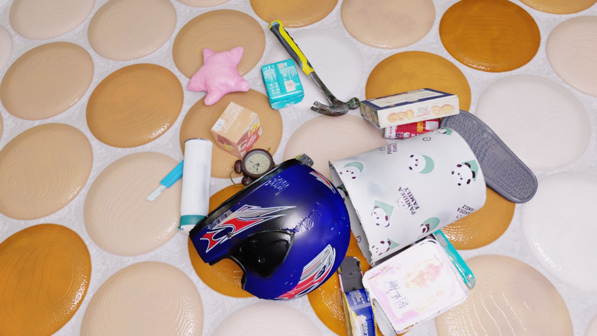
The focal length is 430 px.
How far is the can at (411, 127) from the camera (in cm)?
104.5
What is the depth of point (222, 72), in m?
1.106
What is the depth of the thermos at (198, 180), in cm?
100.3
